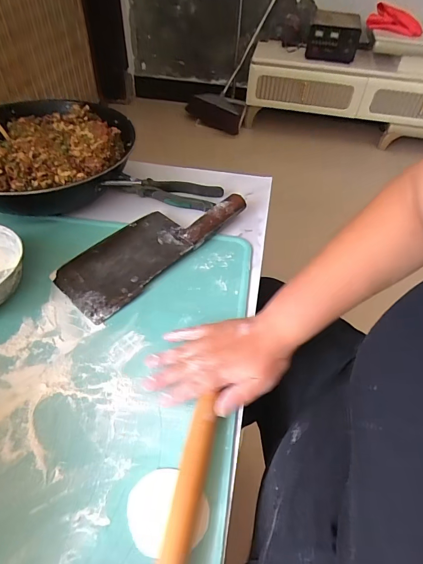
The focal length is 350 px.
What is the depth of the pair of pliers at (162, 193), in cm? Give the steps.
Edges: (103, 182), (221, 197)
Real span parallel to the image plane ≈ 20.6 cm
Span in the image = √((221 - 103)² + (197 - 182)²) = 119 px
Distance from the camera = focal length · real span / span in the image = 350 · 20.6 / 119 = 60.6 cm
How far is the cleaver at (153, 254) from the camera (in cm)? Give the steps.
Edges: (77, 308), (234, 193)
Real span parallel to the image plane ≈ 28.7 cm
Span in the image = √((234 - 77)² + (308 - 193)²) = 195 px
Distance from the camera = focal length · real span / span in the image = 350 · 28.7 / 195 = 51.5 cm
